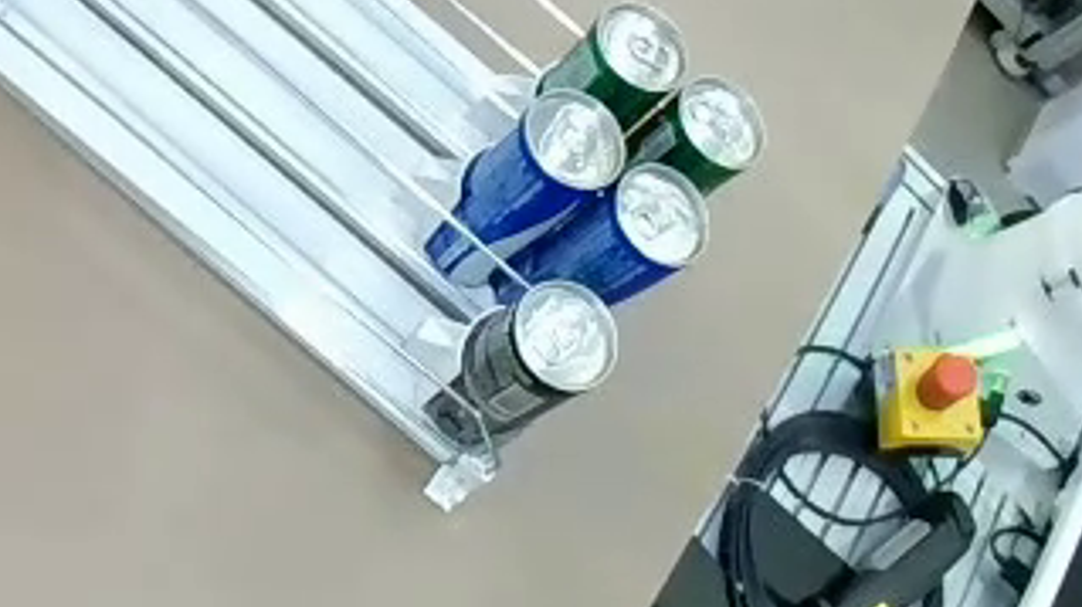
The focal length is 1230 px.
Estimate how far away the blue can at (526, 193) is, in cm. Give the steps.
Physical size ≈ 4.6 cm
Endpoints: (483, 150), (550, 218)
Size in the image = √((550 - 483)² + (218 - 150)²) = 95 px
Depth = focal length × physical size / size in the image = 1230 × 4.6 / 95 = 59.6 cm
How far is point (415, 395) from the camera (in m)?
0.640
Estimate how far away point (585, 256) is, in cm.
58.1
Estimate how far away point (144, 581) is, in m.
0.569
